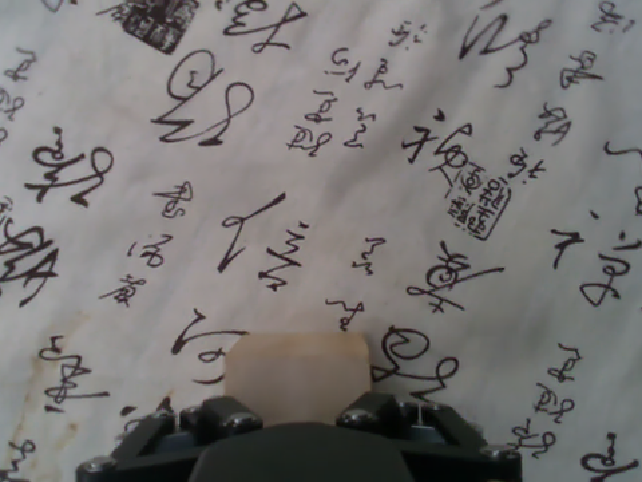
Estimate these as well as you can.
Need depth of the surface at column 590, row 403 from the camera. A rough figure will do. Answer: 28 centimetres.
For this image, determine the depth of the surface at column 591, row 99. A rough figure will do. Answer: 28 centimetres.
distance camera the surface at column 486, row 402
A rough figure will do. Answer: 28 centimetres.
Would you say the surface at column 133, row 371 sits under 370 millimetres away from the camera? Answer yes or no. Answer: Yes.
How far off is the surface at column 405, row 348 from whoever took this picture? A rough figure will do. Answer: 28 centimetres.
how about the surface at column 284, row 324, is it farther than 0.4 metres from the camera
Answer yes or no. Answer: No.
